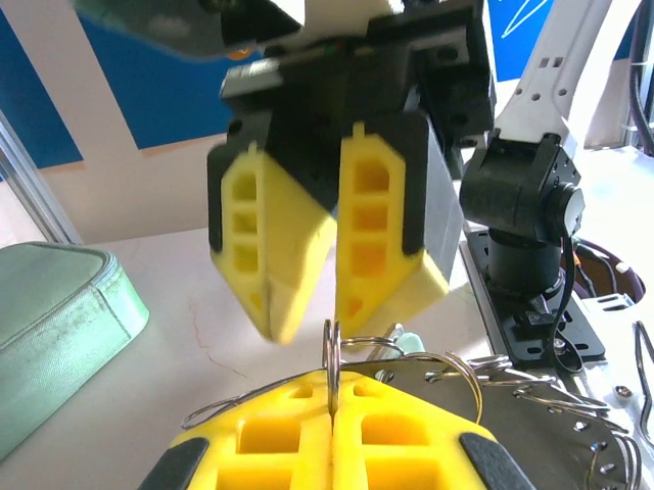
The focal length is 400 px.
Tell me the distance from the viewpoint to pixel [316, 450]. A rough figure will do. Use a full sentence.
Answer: From the viewpoint of this photo, pixel [316, 450] is 6 centimetres away.
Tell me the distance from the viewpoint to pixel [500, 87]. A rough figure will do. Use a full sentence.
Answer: From the viewpoint of this photo, pixel [500, 87] is 59 centimetres away.
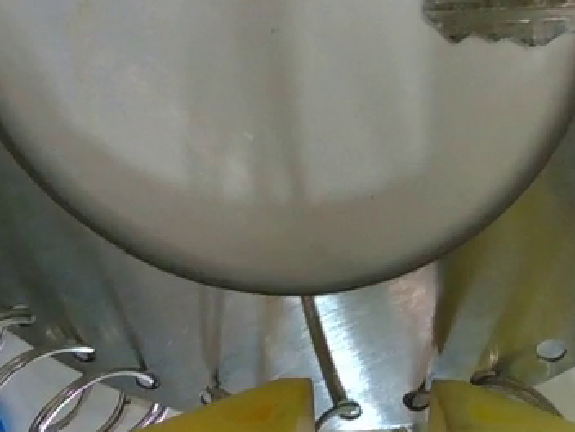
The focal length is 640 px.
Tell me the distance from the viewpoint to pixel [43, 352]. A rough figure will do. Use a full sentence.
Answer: From the viewpoint of this photo, pixel [43, 352] is 11 centimetres away.
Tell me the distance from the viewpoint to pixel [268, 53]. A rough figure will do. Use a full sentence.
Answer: From the viewpoint of this photo, pixel [268, 53] is 9 centimetres away.
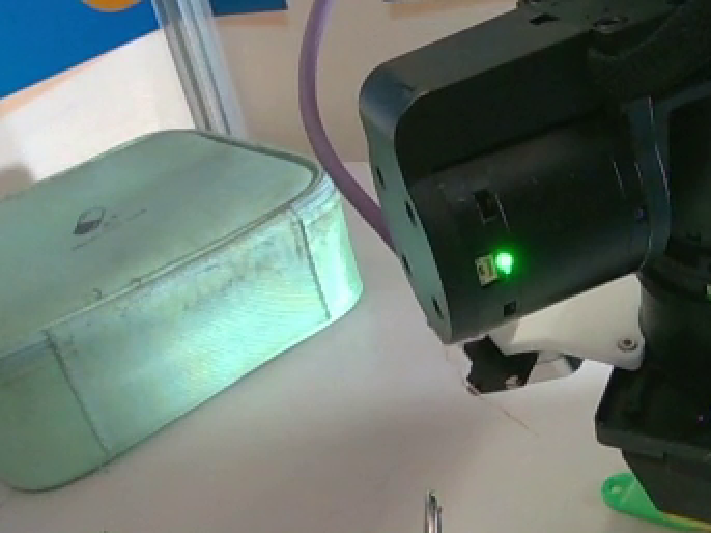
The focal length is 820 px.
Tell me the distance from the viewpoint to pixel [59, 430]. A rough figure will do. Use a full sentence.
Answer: From the viewpoint of this photo, pixel [59, 430] is 43 centimetres away.
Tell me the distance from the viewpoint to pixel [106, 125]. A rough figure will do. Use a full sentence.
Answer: From the viewpoint of this photo, pixel [106, 125] is 83 centimetres away.
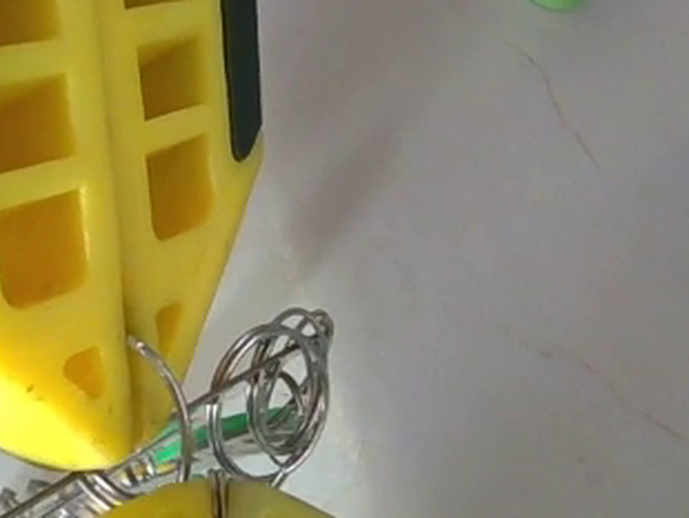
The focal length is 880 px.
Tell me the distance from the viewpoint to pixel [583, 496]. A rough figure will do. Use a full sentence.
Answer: From the viewpoint of this photo, pixel [583, 496] is 36 centimetres away.
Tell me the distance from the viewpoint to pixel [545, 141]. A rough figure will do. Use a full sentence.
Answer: From the viewpoint of this photo, pixel [545, 141] is 43 centimetres away.
